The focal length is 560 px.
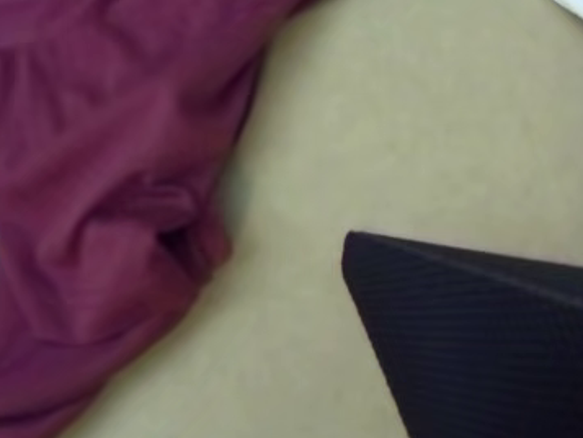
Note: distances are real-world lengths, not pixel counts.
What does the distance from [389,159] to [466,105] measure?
0.05m

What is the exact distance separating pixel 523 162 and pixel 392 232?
7.8 cm

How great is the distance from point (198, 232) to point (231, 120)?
56 millimetres

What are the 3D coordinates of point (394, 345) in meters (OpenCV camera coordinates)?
(0.019, 0.023, 0.099)

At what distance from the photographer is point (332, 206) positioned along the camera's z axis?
0.852 ft

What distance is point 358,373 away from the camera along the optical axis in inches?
9.64

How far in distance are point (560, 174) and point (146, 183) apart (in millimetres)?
203

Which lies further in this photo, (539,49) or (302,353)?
(539,49)

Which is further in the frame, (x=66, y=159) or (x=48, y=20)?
(x=48, y=20)

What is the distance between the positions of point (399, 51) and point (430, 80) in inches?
0.88

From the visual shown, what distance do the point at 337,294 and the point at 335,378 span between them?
38 mm

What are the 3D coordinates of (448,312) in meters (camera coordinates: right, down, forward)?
(0.024, 0.015, 0.081)

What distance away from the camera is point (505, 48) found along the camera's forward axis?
0.28 meters

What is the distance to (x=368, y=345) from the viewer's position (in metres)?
0.25

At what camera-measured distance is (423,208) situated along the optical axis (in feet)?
0.85

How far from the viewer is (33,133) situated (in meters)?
0.25

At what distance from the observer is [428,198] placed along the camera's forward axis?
0.858 feet

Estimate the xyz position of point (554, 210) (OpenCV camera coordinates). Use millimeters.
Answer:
(133, 1, 262)

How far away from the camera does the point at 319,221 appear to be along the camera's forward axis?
0.846 feet

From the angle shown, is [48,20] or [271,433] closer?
[271,433]

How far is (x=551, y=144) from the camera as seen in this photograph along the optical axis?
0.27 meters
